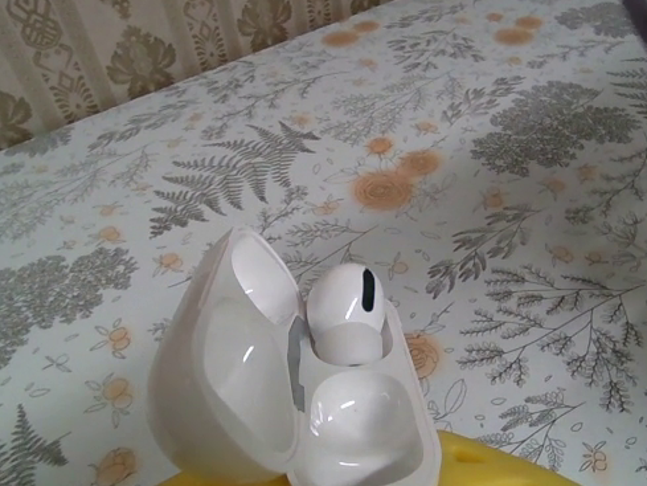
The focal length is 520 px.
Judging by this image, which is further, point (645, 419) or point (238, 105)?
point (238, 105)

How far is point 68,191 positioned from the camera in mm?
412

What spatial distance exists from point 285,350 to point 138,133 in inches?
16.84

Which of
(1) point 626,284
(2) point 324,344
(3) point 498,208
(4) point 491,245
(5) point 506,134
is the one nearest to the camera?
(2) point 324,344

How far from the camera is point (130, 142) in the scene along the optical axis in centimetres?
45.4

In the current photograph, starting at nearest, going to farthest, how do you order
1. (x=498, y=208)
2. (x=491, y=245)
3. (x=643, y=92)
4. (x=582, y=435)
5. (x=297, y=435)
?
(x=297, y=435) < (x=582, y=435) < (x=491, y=245) < (x=498, y=208) < (x=643, y=92)

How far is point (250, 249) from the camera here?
3.91 inches

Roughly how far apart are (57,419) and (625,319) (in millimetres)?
304

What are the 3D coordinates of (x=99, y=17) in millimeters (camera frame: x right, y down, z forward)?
(-195, -196, 471)

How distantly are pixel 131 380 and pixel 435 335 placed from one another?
6.50 inches

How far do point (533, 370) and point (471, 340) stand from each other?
0.114 feet

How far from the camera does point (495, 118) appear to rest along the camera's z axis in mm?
425

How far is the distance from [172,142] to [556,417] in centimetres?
36.1

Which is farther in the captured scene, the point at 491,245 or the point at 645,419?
the point at 491,245

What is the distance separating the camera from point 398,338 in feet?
0.305

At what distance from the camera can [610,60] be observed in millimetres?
478

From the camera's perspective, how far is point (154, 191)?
39.9cm

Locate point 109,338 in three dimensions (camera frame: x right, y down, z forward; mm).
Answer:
(-123, 55, 300)

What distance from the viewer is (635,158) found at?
0.368 m

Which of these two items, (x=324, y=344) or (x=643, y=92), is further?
(x=643, y=92)

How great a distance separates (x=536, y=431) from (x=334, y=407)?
19.4 centimetres

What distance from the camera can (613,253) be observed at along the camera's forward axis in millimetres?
304

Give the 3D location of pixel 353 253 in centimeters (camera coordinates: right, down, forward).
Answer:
(2.0, 0.7, 32.8)
